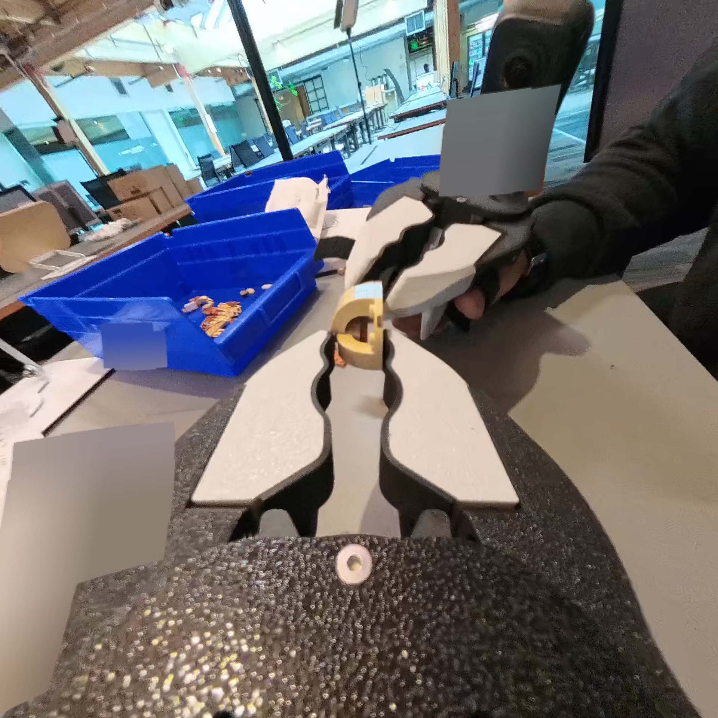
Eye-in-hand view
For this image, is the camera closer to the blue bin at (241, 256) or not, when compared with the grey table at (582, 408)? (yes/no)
No.
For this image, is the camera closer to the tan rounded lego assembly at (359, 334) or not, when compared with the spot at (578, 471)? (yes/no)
Yes.
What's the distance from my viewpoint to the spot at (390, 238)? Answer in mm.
162 mm.
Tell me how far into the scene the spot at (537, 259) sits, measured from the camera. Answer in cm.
26.5 cm.
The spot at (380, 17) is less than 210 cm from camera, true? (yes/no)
No.
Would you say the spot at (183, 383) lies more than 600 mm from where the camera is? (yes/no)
No.
